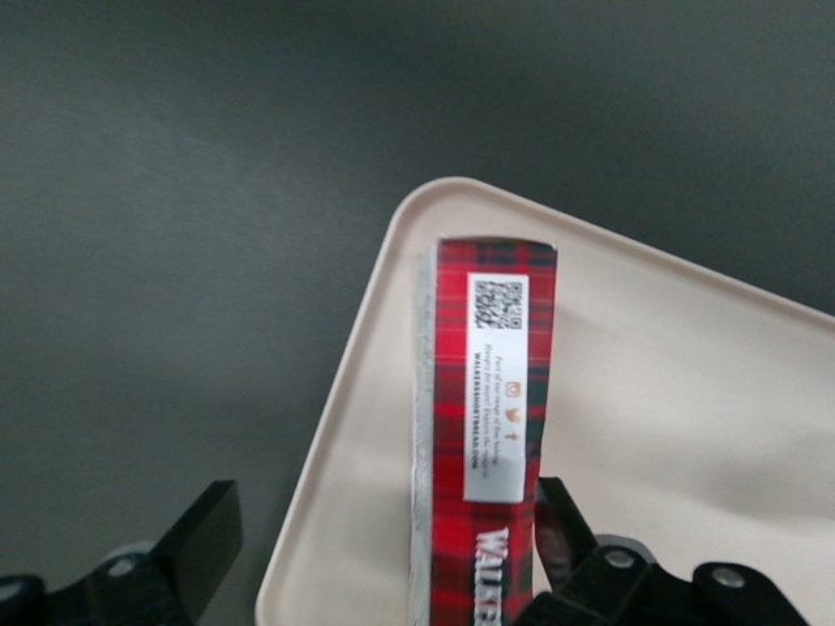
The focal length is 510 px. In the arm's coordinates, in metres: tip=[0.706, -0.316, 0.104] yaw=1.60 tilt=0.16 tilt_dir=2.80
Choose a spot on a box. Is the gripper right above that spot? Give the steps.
Box: at (491, 432)
Spot straight below the gripper: (385, 418)
Offset right in the image: about 0.031 m
Offset up in the image: about 0.021 m (measured in the arm's xy plane; from this camera angle, the point appears below the landing spot)
Image right, in the arm's axes = (cos(yaw), sin(yaw)) = (cos(1.60), sin(1.60)) = (-0.029, 1.000)
Image up, in the arm's axes = (-sin(yaw), cos(yaw)) = (-1.000, -0.029)
Move = offset right * image right + offset up * image up = 0.031 * (-0.029, 1.000) + 0.021 * (-1.000, -0.029) = (-0.022, 0.030) m
Goal = tip + move = (0.706, -0.316) + (-0.022, 0.030) = (0.684, -0.286) m
Length of the move = sqrt((-0.022)^2 + 0.030^2) = 0.037 m
Lined up (within 0.02 m)? 0.037 >= 0.02, so no
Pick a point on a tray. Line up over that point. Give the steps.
Tray: at (651, 391)
Spot straight below the gripper: (385, 418)
Offset right in the image: about 0.140 m
Offset up in the image: about 0.011 m
Image right, in the arm's axes = (cos(yaw), sin(yaw)) = (cos(1.60), sin(1.60)) = (-0.029, 1.000)
Image up, in the arm's axes = (-sin(yaw), cos(yaw)) = (-1.000, -0.029)
Move = offset right * image right + offset up * image up = 0.140 * (-0.029, 1.000) + 0.011 * (-1.000, -0.029) = (-0.015, 0.140) m
Goal = tip + move = (0.706, -0.316) + (-0.015, 0.140) = (0.691, -0.176) m
Length of the move = sqrt((-0.015)^2 + 0.140^2) = 0.141 m
Lined up before moving (within 0.02 m)? 0.141 >= 0.02, so no
